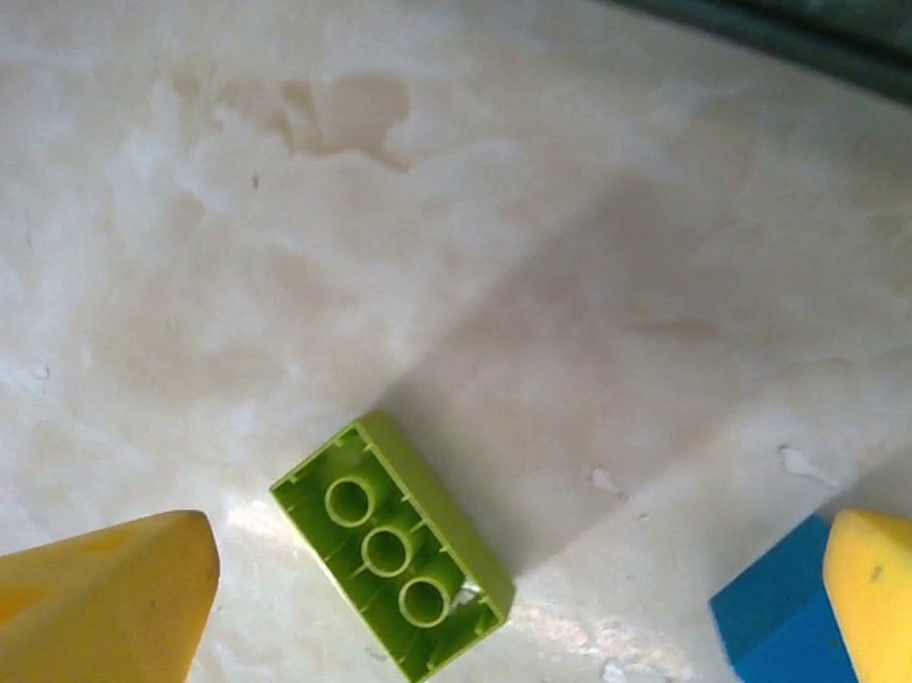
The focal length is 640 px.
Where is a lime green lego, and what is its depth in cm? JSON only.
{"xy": [379, 521], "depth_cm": 16.8}
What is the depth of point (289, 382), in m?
0.19
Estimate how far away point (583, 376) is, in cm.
17.8
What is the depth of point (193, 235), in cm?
19.3
